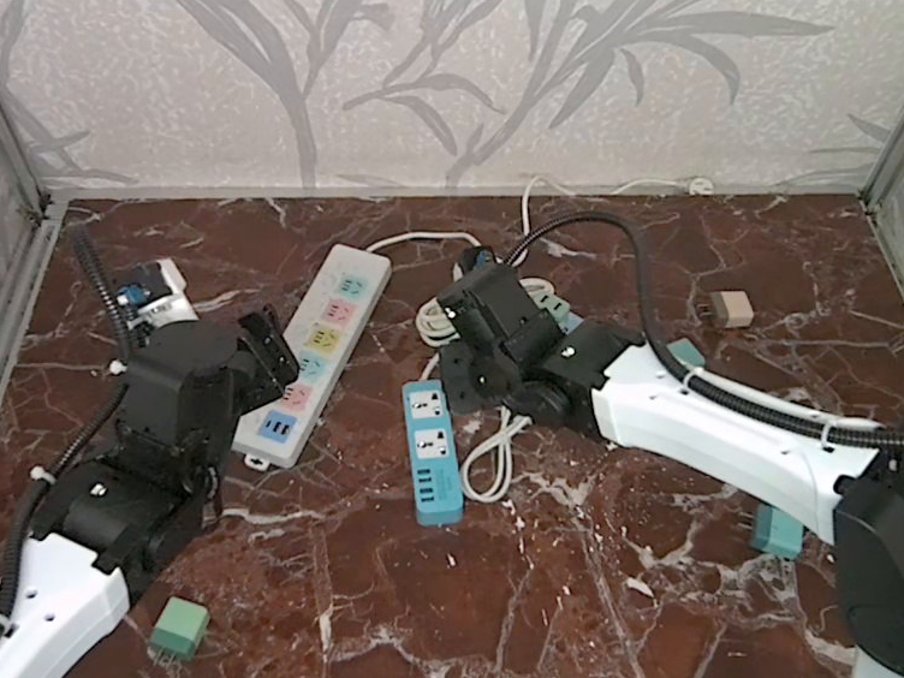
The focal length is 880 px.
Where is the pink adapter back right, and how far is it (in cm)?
(733, 310), 109.1 cm
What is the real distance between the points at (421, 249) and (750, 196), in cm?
48.4
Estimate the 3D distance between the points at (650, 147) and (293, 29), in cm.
51.9
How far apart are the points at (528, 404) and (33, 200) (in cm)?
89.4
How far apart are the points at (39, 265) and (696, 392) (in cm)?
94.0
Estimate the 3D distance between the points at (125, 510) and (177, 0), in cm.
70.1
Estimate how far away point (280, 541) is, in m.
0.926
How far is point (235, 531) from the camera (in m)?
0.937
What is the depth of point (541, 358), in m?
0.654
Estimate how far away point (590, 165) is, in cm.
126.2
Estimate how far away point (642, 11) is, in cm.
107.9
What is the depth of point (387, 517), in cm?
94.8
